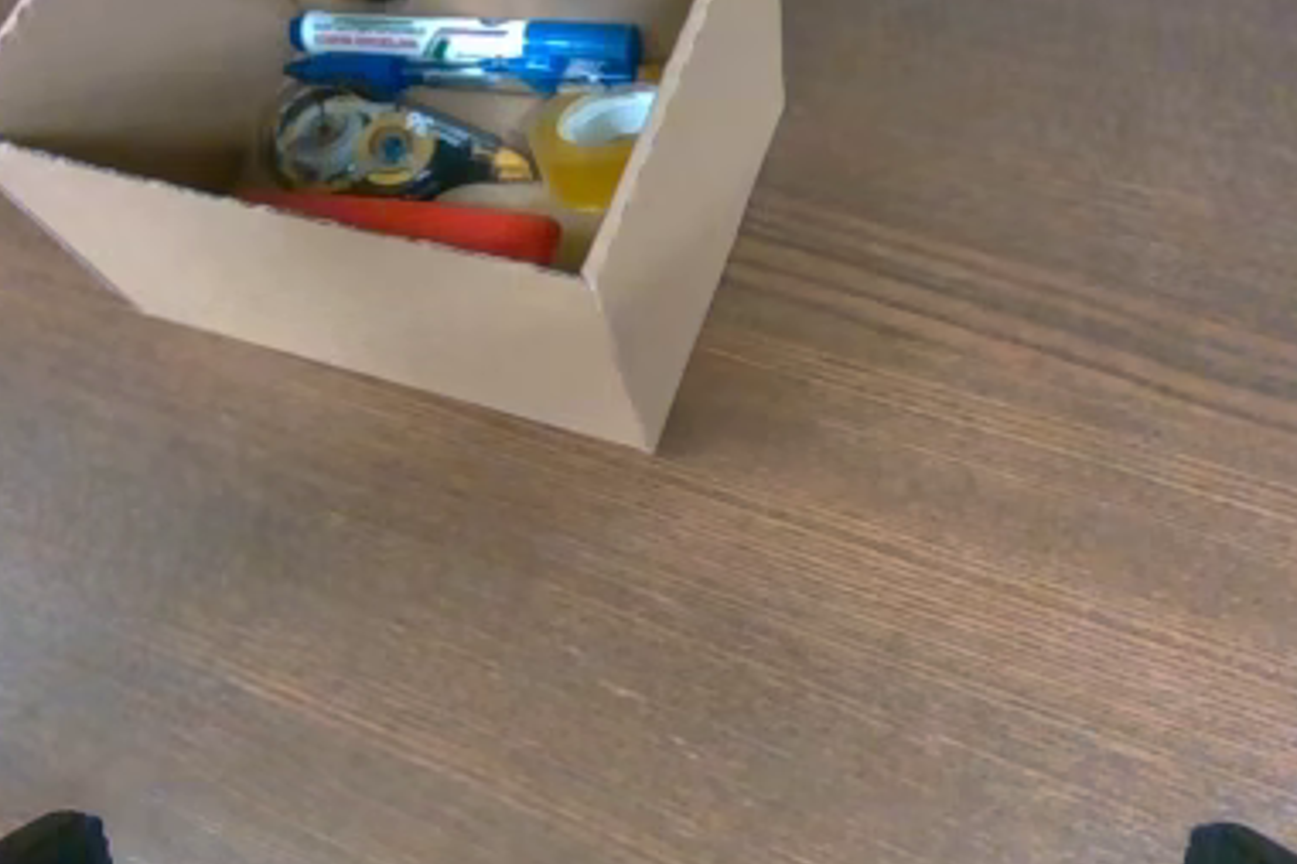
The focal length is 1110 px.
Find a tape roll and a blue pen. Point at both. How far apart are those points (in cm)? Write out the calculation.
Tape roll: pixel (585, 128), depth ~ 36.2 cm
Blue pen: pixel (380, 56), depth ~ 38.6 cm
Gap in the image plane ~ 8.0 cm
Depth gap = 38.6 - 36.2 = 2.4 cm
Total distance = sqrt(gap in the image plane**2 + depth gap**2) = sqrt(8.0**2 + 2.4**2) = 8.4 cm
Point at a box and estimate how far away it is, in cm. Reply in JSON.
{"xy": [117, 93], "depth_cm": 34.0}
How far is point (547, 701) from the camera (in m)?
0.32
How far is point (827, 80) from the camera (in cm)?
38.1
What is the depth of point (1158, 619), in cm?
29.9
